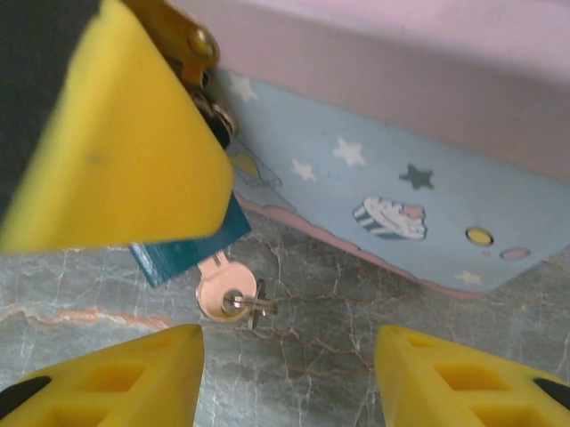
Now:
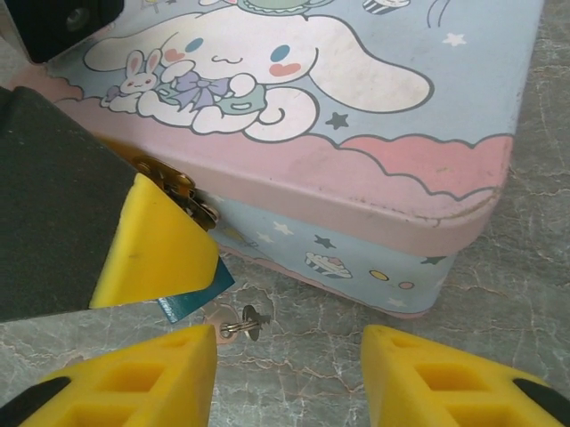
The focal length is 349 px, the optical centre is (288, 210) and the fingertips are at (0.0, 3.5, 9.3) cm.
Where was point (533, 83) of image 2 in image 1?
out of view
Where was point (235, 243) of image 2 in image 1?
[243, 180]
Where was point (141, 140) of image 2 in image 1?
out of view
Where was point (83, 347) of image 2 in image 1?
[25, 301]
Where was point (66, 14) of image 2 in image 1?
out of view
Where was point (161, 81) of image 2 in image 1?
out of view
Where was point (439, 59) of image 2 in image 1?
out of view
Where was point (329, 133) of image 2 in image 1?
out of view
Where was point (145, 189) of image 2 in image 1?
[122, 28]
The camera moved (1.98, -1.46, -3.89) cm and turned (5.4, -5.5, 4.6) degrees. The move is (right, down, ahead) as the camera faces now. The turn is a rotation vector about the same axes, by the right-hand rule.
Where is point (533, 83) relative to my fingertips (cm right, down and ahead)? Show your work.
Match in image 1: out of view, so can't triangulate
Depth by eye ≈ 19.1 cm
Right of the camera ≈ 13.6 cm
Down from the camera ≈ -7.1 cm
Offset = (right, down, depth) - fingertips = (13.6, -7.1, 19.1) - (0.0, 3.5, 9.3) = (13.6, -10.6, 9.8) cm
Would closing now pinch that exact spot? no
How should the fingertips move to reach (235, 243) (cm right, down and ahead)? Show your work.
Match in image 1: (243, 180)
Lens distortion: small
Without the rotation = (243, 180) rotated by (-5.4, 5.5, -4.6) degrees = (276, 215)
Shift in x = 276 - 235 = 41 px
Pixels from centre = 276 - 288 = -12 px
Depth = (focal length × move right - pixels from centre × move ahead) / shift = (349 × 1.98 - (-12) × (-3.89)) / 41 = (691.02 - 46.68) / 41 = 644.34 / 41 = 15.7 cm
Right of the camera = (x - centre x) × depth / focal length = (235 - 288) × 15.7 / 349 = -2.4 cm
Down from the camera = (y - centre y) × depth / focal length = (243 - 210) × 15.7 / 349 = 1.5 cm
Offset = (right, down, depth) - fingertips = (-2.4, 1.5, 15.7) - (0.0, 3.5, 9.3) = (-2.4, -2.0, 6.4) cm
Would closing now pinch that exact spot? no
